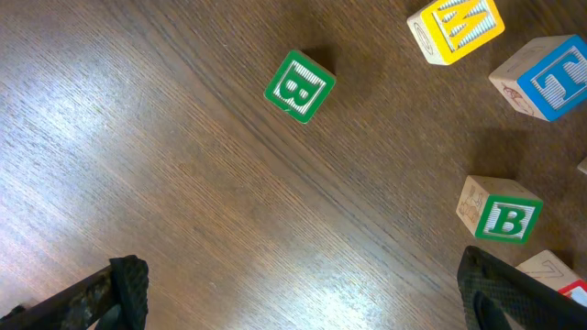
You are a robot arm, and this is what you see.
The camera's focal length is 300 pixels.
Relative to the end effector, the wooden block at 538,79 falls on the right.
Measured sideways from the fingers, the position of the wooden cube at 500,207 is 12.1 cm to the right.
In this image, the depth of the wooden cube at 500,207 is roughly 17.2 cm.
For the fingertips to be even with the wooden block at 538,79, the arm must advance 8.0 cm.
